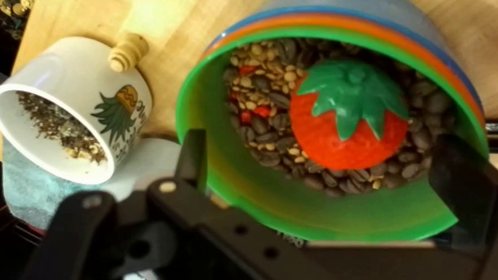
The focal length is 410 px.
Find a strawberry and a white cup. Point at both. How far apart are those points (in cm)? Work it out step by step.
Strawberry: pixel (347, 109), depth ≈ 15.6 cm
White cup: pixel (70, 76), depth ≈ 22.8 cm
Offset across the image ≈ 13.6 cm
Depth offset = 22.8 − 15.6 = 7.2 cm
Total distance = √(offset across the image² + depth offset²) = √(13.6² + 7.2²) = 15.4 cm
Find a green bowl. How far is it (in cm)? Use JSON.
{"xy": [387, 214], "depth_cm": 18.8}
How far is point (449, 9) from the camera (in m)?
0.172
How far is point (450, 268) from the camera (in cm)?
8.7
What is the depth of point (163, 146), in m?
0.285
